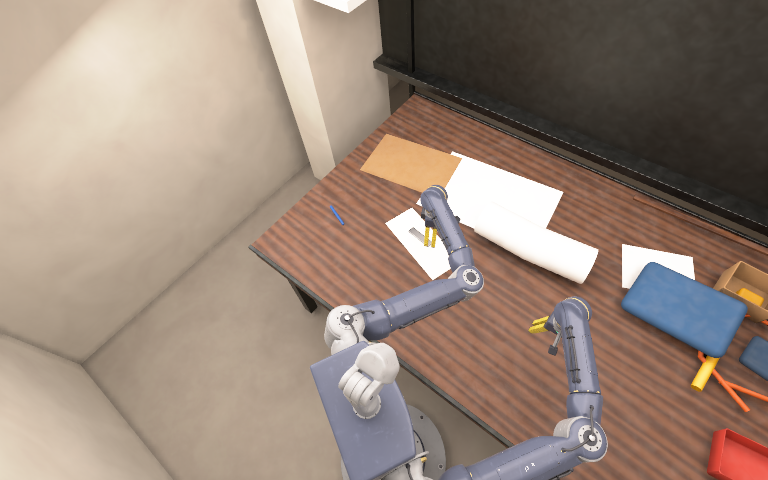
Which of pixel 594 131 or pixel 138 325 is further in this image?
pixel 138 325

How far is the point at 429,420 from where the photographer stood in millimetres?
2176

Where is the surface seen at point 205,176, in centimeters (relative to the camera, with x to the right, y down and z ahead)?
(-112.8, -40.1, 258.7)

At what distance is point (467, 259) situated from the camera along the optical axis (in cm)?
137.8

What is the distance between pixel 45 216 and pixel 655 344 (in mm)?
2747

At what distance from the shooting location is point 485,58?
2.186m

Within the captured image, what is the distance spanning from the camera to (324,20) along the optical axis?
2.131 metres

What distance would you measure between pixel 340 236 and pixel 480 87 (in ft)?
3.953

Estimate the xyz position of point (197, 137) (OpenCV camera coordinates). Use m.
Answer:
(-1.094, -0.601, 2.402)

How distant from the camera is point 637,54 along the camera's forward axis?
170.3cm

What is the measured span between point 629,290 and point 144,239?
257.4 cm

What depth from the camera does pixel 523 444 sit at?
101.5 centimetres

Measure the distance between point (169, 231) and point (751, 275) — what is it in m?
2.963

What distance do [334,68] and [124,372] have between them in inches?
87.56

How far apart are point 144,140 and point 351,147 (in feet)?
4.204

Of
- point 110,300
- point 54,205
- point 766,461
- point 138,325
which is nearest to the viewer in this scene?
point 766,461

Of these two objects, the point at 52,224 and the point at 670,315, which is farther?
the point at 52,224

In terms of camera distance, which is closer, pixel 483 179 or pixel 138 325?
pixel 483 179

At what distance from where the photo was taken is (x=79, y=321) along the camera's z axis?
2.392 m

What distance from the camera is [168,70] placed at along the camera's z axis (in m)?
2.076

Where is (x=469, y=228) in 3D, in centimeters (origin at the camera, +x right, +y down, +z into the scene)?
(40.4, -5.4, 193.5)

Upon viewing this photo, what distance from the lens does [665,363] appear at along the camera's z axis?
1.542 m

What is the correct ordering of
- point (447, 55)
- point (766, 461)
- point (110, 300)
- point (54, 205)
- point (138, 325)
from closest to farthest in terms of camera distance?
point (766, 461) < point (54, 205) < point (447, 55) < point (110, 300) < point (138, 325)
